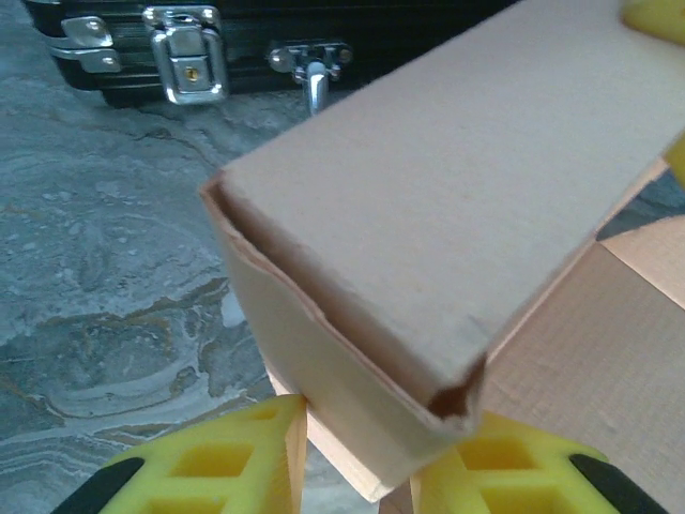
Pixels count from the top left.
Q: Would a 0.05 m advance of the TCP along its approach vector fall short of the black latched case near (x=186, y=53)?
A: yes
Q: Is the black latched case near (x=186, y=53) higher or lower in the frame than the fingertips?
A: higher
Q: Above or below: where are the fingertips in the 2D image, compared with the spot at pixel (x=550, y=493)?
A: above
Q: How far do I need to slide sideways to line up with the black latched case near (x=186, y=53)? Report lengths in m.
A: 0.064 to the left
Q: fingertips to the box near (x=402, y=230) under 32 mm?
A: no
